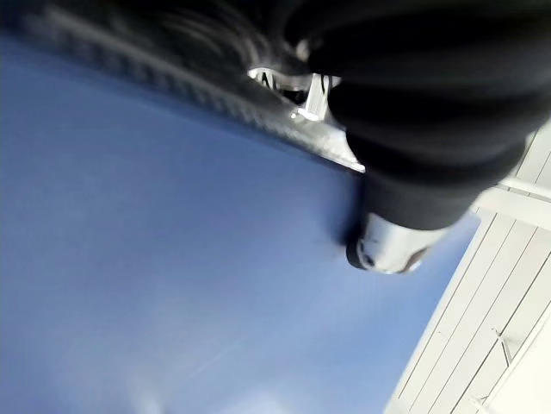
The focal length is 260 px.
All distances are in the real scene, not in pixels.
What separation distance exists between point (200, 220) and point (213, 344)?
0.144ft

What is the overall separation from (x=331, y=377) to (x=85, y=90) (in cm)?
14.8

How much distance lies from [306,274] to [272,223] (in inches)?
1.00

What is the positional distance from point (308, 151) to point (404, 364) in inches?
6.86

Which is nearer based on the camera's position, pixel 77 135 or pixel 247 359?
pixel 77 135

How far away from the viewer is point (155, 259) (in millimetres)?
59

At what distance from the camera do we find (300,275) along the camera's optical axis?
84 mm

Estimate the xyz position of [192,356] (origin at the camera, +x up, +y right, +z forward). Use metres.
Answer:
(-0.043, -0.027, 0.078)

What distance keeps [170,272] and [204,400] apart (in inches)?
2.29

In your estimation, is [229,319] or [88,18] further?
[229,319]

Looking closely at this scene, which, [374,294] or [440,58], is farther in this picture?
[374,294]

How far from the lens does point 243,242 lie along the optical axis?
6.8cm

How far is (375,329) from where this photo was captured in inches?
5.17

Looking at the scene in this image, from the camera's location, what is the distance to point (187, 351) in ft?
0.248

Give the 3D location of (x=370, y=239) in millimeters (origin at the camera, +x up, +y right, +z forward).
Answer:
(-8, 28, 83)

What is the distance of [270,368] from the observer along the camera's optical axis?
10.1cm

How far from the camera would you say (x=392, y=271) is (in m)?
0.088

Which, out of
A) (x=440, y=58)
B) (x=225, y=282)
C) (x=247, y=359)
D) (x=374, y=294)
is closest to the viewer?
(x=440, y=58)

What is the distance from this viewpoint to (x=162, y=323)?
0.067 m

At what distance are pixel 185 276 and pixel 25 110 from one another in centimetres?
4.3

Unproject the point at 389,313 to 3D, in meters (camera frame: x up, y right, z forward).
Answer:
(-0.050, 0.054, 0.131)

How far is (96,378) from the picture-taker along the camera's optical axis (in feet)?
0.212

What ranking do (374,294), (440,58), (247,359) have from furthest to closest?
(374,294), (247,359), (440,58)
